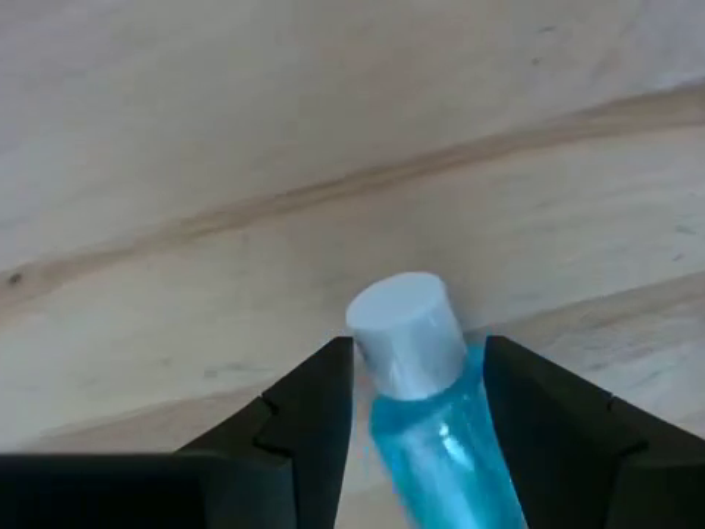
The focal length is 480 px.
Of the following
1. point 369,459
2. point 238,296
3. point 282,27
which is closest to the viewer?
point 282,27

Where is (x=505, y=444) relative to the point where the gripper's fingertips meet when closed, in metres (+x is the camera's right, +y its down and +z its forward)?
(0.015, 0.015, -0.017)

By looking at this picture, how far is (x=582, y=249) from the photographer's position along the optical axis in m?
0.11

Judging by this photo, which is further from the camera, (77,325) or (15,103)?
(77,325)

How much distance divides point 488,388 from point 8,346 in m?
0.12

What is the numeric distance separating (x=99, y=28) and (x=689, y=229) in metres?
0.13

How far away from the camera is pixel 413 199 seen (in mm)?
104

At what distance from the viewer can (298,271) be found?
0.11 metres

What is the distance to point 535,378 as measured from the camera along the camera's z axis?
0.08 metres

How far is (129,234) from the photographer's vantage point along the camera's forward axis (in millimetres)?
109

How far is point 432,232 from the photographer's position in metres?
0.11

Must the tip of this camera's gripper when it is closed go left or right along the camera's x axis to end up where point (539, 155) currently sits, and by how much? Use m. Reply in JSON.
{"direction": "right", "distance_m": 0.025}

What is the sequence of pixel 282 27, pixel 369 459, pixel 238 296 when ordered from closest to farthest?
pixel 282 27
pixel 238 296
pixel 369 459

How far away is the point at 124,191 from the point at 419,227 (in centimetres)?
6.5

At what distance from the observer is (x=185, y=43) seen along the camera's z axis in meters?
0.09

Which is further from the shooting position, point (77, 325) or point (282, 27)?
point (77, 325)

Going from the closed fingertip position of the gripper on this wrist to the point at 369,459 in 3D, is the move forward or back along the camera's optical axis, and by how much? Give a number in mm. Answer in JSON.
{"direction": "forward", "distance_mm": 27}

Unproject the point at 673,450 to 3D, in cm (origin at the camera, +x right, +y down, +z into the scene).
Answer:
(4.0, 2.3, 5.7)

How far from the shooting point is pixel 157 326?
11.9cm

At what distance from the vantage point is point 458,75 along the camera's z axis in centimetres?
9.4

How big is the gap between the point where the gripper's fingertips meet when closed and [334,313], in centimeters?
2.2

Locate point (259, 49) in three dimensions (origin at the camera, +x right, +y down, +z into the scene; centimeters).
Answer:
(-1.8, -4.2, 9.3)

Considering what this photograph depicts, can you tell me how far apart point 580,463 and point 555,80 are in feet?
0.23

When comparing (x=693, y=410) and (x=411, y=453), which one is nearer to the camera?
(x=411, y=453)

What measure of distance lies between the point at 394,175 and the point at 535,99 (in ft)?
0.11

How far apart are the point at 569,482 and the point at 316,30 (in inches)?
3.51

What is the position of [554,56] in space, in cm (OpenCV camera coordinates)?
(4.0, -4.1, 9.2)
